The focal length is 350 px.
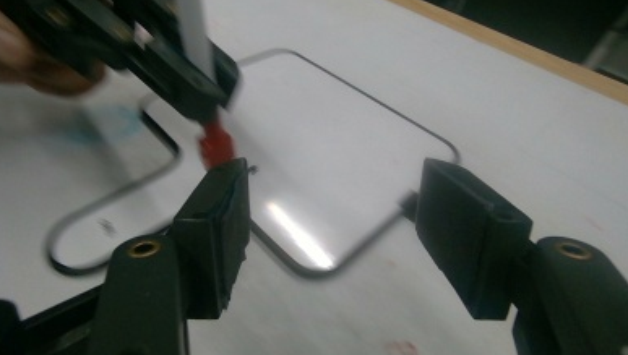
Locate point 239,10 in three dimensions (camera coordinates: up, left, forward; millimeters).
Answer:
(198, 88, 412)

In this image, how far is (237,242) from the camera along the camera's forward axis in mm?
87

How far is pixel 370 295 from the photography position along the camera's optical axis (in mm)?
183

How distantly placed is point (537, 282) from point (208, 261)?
0.06m

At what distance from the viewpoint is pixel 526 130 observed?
0.30m

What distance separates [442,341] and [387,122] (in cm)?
16.6

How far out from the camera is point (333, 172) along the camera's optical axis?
0.24 m

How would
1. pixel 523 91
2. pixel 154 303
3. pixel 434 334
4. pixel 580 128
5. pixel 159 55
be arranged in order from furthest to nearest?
pixel 523 91, pixel 580 128, pixel 434 334, pixel 159 55, pixel 154 303

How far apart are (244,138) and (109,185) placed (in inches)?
3.60

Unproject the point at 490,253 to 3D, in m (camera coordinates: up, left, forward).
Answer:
(-0.016, -0.038, 0.076)

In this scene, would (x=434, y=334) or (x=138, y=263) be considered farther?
(x=434, y=334)

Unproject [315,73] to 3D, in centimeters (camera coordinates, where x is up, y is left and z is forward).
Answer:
(9.5, -0.1, 32.3)

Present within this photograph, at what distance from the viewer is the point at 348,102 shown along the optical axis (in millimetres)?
296

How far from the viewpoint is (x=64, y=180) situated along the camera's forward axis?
0.705 feet

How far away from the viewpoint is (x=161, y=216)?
19.9 cm

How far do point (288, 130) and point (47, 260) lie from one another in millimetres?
165

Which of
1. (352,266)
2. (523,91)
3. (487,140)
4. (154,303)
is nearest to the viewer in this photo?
(154,303)

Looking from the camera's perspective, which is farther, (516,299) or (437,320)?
(437,320)

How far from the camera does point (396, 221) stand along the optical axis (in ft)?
0.72

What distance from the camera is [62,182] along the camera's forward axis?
0.700ft

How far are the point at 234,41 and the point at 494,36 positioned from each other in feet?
1.11

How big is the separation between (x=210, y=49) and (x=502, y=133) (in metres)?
0.25

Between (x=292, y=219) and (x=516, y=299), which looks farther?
(x=292, y=219)
